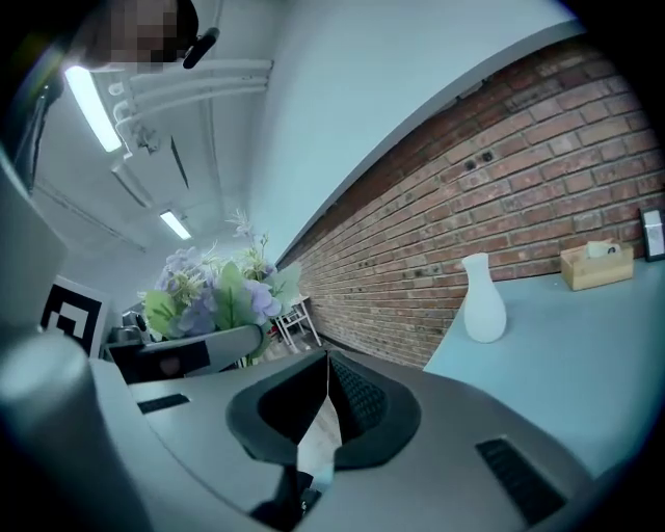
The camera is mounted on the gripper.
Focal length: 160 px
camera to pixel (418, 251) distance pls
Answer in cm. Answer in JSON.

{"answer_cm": 69.8}

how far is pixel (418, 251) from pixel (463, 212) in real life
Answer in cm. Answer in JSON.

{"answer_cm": 27.5}

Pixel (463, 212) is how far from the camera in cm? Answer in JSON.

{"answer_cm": 47.2}

